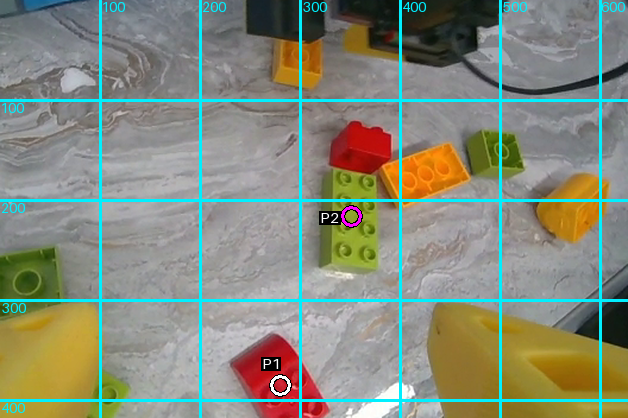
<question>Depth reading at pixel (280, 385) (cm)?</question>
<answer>about 24.7 centimetres</answer>
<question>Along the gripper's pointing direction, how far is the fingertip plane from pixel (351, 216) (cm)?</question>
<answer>about 18.3 centimetres</answer>
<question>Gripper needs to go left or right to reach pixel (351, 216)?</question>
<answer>right</answer>
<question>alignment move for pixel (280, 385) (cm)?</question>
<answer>right 0.9 centimetres and down 14.6 centimetres</answer>
